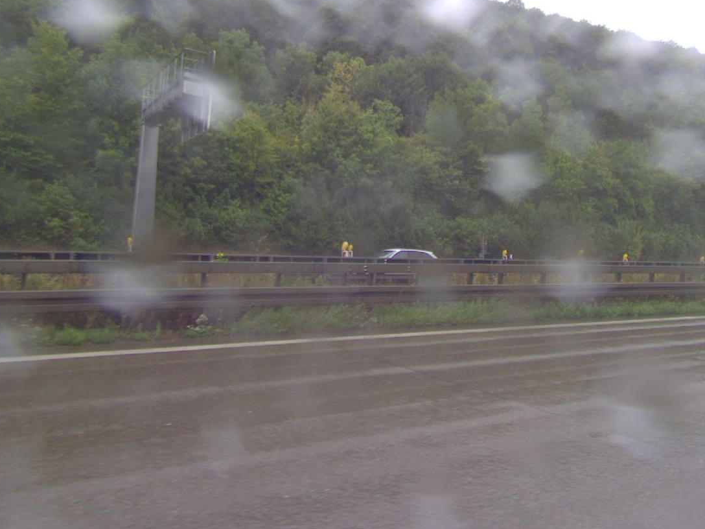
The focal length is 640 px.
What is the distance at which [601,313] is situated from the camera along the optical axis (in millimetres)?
14657

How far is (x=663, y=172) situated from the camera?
5870cm

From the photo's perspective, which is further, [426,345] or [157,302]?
[426,345]

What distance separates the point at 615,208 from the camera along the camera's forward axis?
56.5 metres

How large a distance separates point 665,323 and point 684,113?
55970mm

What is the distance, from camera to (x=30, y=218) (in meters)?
31.5

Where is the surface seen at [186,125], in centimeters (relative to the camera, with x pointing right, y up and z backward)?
(-740, 598, -2835)

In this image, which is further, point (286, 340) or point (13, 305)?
point (286, 340)

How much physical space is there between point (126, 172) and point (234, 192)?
21.3 feet

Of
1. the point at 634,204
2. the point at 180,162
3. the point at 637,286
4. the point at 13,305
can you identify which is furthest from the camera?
the point at 634,204

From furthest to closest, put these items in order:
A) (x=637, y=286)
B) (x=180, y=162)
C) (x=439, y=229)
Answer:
1. (x=439, y=229)
2. (x=180, y=162)
3. (x=637, y=286)

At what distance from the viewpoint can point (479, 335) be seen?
42.0ft

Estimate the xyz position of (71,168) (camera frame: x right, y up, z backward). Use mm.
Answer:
(-15099, 4959, -34239)

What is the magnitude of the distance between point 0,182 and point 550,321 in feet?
96.8

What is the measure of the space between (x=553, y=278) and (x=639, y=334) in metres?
2.49

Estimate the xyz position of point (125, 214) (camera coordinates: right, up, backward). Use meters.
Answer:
(-11.92, 2.50, -33.49)

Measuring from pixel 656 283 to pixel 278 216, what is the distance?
25.2 meters

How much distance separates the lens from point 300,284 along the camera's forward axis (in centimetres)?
1220

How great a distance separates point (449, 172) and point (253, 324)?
36976 millimetres

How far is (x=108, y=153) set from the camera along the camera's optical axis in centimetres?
3346

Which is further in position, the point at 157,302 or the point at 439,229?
the point at 439,229

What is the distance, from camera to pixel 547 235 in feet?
154

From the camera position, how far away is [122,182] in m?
34.1
